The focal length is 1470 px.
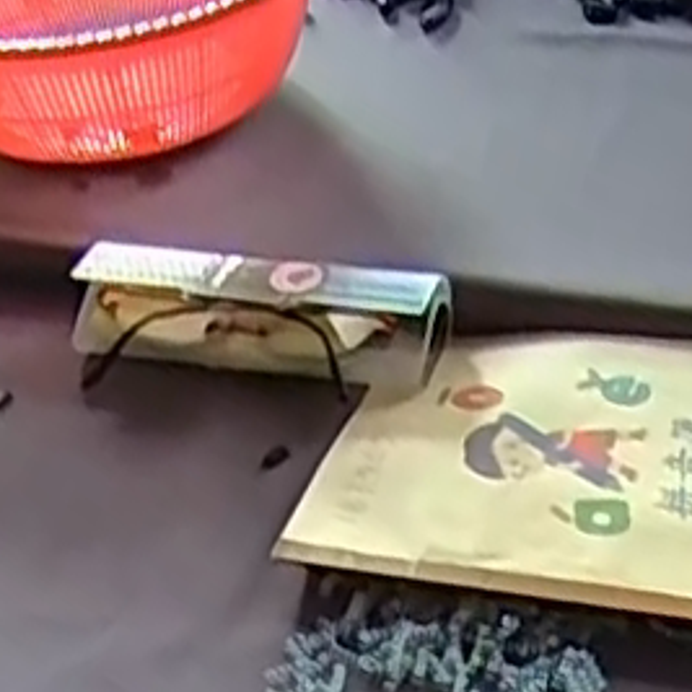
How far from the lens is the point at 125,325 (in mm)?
630

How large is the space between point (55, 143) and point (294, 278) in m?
0.200

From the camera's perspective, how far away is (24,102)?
0.723 metres

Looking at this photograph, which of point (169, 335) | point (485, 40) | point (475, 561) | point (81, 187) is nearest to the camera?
point (475, 561)

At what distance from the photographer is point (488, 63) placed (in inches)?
30.85

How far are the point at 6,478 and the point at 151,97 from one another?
0.228 metres

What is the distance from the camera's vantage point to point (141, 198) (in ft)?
2.310

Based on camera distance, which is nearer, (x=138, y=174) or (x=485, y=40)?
(x=138, y=174)

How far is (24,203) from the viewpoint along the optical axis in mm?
709

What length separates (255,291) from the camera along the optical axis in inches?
23.31

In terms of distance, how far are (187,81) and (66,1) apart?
209 mm

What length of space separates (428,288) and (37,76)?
24.6 cm

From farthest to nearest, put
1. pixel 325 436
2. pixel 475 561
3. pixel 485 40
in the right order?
pixel 485 40, pixel 325 436, pixel 475 561

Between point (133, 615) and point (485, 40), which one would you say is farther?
point (485, 40)

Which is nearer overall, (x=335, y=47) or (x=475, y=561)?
(x=475, y=561)

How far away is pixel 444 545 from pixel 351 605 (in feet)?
0.122

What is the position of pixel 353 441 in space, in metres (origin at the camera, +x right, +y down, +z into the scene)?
(0.003, 0.036, 0.550)

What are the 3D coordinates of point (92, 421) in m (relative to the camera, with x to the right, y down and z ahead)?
(-0.102, 0.030, 0.600)

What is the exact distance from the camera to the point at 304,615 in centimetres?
49.3

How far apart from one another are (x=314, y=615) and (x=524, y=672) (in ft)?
0.247

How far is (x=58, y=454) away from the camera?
1.911 feet

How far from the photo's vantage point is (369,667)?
1.545ft

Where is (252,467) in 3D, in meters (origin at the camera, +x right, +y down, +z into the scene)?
(-0.035, 0.046, 0.558)
